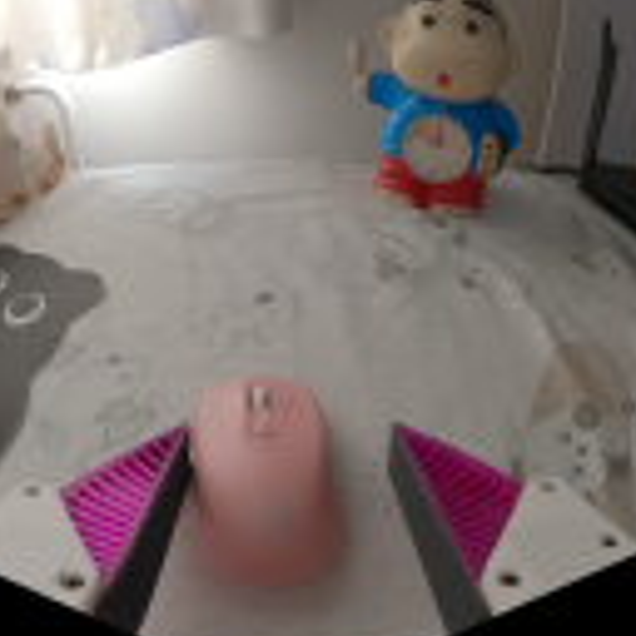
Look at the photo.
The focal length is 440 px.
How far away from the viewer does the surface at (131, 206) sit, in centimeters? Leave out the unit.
38.5
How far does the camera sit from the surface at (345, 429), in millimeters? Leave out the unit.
224
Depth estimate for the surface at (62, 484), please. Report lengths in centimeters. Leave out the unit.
17.9
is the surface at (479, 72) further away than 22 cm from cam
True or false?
True.
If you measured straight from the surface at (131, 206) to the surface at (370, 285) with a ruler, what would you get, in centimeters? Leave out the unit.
24.5
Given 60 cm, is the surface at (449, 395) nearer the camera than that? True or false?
True.
